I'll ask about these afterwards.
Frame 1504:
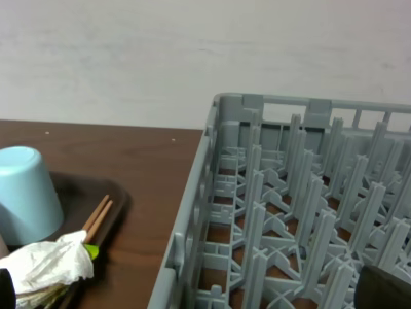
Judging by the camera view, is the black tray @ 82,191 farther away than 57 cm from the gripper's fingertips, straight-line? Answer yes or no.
No
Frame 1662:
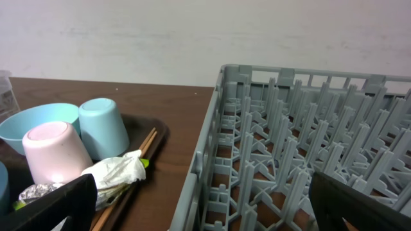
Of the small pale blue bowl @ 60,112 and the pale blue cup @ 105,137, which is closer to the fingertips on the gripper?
The pale blue cup
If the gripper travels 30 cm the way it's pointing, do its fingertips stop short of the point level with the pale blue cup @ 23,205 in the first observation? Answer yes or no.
No
